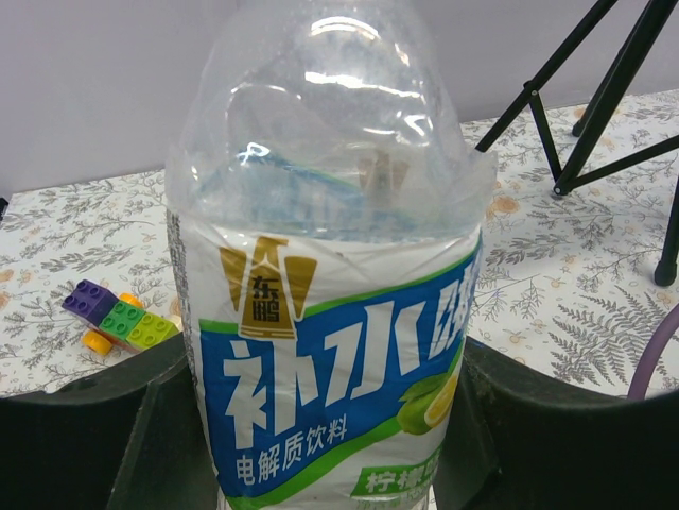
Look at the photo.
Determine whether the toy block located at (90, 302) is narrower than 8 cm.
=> yep
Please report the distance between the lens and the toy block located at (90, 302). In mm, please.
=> roughly 373 mm
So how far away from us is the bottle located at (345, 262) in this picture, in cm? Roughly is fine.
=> roughly 6 cm
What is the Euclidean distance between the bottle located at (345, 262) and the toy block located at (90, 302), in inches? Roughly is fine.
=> roughly 15 in
